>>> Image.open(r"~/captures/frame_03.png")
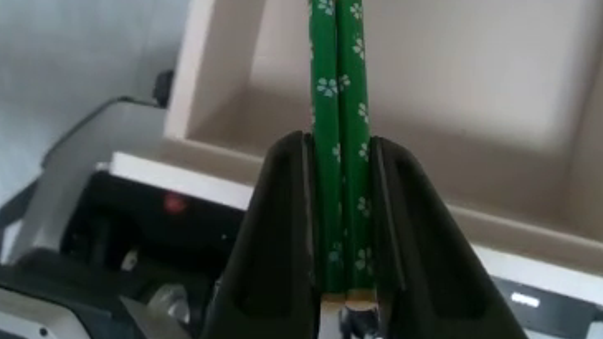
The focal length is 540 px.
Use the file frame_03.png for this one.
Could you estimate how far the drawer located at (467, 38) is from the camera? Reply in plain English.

About 52.0 centimetres from the camera.

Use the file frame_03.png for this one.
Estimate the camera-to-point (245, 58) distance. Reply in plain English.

Close to 52.0 centimetres.

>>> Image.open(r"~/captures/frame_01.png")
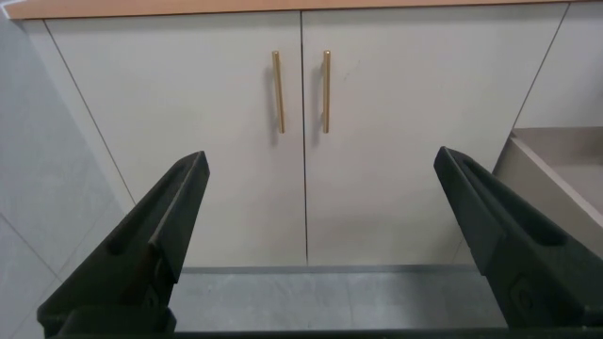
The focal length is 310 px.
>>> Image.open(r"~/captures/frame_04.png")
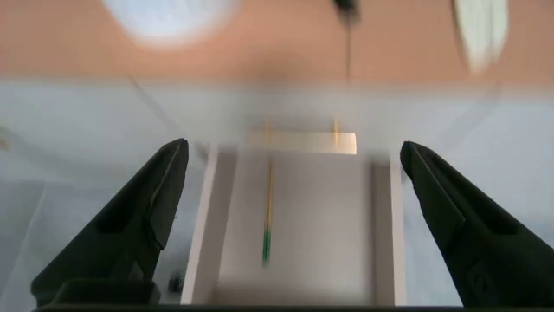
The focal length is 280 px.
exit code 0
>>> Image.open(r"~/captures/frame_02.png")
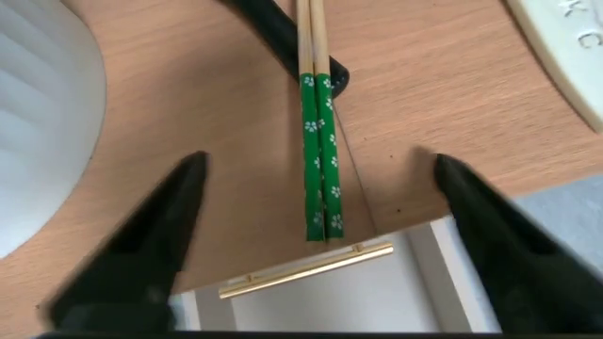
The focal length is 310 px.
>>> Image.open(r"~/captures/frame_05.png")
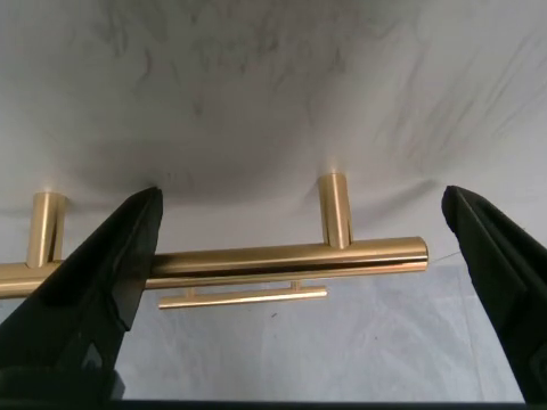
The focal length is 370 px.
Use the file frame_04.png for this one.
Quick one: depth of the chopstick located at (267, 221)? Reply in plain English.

Close to 62.1 centimetres.

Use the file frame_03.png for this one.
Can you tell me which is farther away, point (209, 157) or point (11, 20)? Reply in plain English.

Point (11, 20) is more distant.

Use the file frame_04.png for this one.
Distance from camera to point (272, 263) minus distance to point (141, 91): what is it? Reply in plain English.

29.7 centimetres farther.

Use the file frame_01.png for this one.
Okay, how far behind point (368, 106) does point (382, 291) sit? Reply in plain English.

Point (382, 291) is farther by 33.5 centimetres.

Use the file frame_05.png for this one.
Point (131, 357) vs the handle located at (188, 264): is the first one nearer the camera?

no

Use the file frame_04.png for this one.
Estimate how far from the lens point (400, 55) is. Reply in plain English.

About 27.2 centimetres.

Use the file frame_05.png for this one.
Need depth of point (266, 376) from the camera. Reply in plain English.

It's 47.6 centimetres away.

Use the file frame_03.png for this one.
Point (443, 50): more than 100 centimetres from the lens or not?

no

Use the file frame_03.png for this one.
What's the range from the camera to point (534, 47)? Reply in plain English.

Depth: 51.0 centimetres.

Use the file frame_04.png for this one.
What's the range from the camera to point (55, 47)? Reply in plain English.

I'd estimate 32.9 centimetres.

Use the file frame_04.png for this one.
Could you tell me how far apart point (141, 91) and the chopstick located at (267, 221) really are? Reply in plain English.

Just about 40.7 centimetres.

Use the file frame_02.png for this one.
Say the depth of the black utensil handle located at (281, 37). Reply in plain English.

That's 16.7 centimetres.

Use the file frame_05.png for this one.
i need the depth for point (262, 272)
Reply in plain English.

Close to 13.1 centimetres.

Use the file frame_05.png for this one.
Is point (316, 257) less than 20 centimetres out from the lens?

yes

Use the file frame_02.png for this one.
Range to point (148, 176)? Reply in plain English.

The camera is 17.0 centimetres from point (148, 176).

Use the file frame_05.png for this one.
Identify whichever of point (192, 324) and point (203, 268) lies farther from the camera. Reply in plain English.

Point (192, 324) is more distant.

